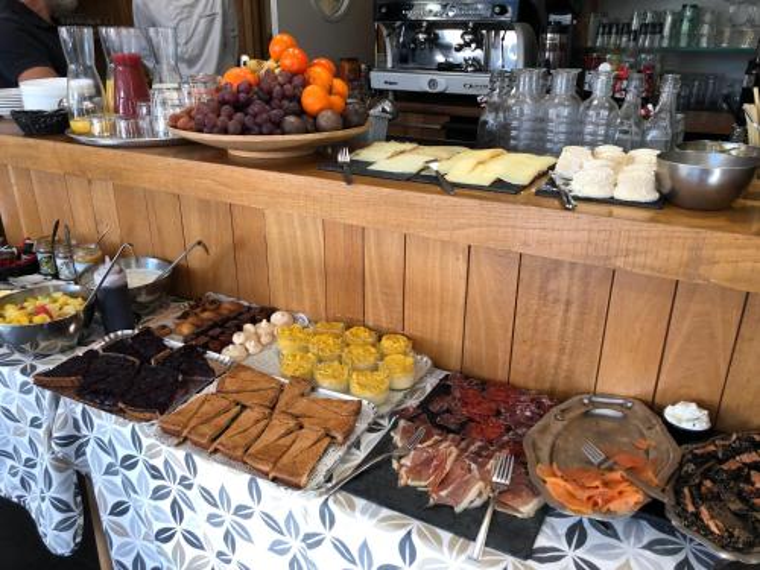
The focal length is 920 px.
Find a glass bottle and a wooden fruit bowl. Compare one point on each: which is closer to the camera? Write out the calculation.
Glass bottle: pixel (81, 76), depth ≈ 223.7 cm
Wooden fruit bowl: pixel (272, 142), depth ≈ 181.4 cm
Depths: 181.4 < 223.7
Answer: wooden fruit bowl
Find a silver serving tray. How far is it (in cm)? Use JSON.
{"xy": [321, 465], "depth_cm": 162.1}
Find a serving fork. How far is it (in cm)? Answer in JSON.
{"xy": [496, 490], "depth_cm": 153.0}
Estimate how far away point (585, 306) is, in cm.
172.5
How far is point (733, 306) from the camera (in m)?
1.612
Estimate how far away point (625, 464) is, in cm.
154.2
